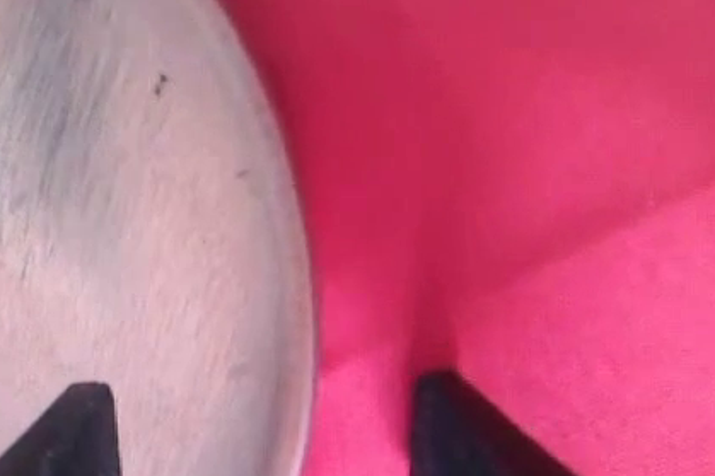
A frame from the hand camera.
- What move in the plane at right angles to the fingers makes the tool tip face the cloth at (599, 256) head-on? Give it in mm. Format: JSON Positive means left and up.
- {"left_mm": -42, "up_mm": 30}
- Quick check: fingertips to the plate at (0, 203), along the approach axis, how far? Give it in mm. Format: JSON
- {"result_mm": 50}
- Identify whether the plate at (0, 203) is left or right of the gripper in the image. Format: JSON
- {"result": "left"}
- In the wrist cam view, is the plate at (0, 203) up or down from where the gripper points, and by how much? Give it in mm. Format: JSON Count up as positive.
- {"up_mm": 18}
